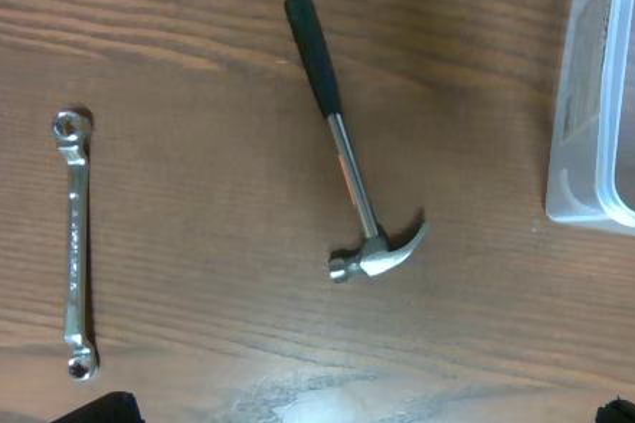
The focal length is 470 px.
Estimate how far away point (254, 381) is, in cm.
29.3
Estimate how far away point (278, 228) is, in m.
0.296
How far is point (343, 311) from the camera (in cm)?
29.5
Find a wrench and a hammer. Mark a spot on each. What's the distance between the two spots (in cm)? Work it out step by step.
Wrench: at (71, 124), depth ~ 29.2 cm
Hammer: at (375, 258), depth ~ 28.4 cm
Difference across the image ~ 20.9 cm
Depth difference = 29.2 - 28.4 = 0.8 cm
Distance = sqrt(difference across the image**2 + depth difference**2) = sqrt(20.9**2 + 0.8**2) = 20.9 cm
